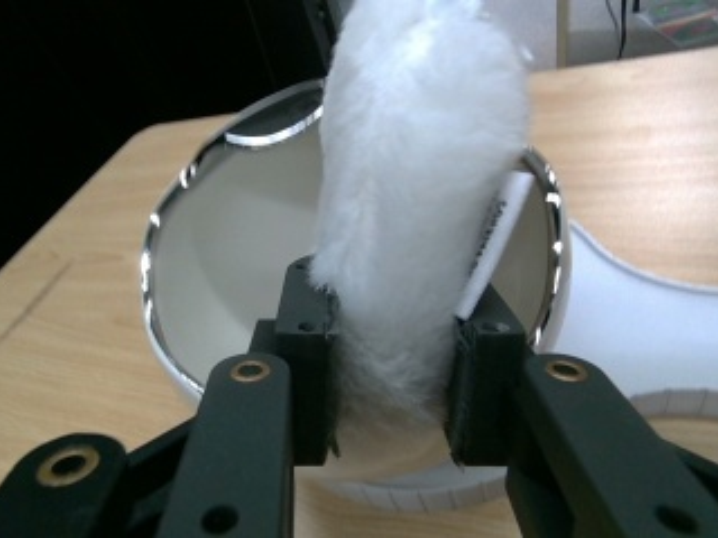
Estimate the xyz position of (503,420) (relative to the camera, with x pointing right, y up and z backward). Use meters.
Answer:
(0.024, -0.026, -0.083)

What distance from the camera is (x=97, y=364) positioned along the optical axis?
274 mm

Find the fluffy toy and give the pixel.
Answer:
[416, 169]

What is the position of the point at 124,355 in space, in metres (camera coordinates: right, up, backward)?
(-0.134, -0.049, -0.273)

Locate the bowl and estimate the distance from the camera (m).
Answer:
[160,225], 0.157 m

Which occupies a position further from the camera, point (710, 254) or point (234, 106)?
point (234, 106)

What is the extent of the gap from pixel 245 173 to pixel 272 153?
0.47 inches

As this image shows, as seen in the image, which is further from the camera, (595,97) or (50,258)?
(50,258)

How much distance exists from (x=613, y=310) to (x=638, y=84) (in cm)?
20.0

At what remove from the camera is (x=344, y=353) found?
3.57 inches

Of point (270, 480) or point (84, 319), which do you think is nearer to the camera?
point (270, 480)

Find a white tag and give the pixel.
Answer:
(494, 240)

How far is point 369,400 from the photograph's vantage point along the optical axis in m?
0.092

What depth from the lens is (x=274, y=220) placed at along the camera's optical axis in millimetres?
178

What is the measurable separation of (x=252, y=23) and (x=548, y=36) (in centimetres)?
116.6

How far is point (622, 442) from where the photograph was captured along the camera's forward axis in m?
0.061

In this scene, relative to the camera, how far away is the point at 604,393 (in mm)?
71

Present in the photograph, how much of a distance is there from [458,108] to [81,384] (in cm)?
27.2

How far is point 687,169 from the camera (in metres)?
0.254

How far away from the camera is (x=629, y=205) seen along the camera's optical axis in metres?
0.248
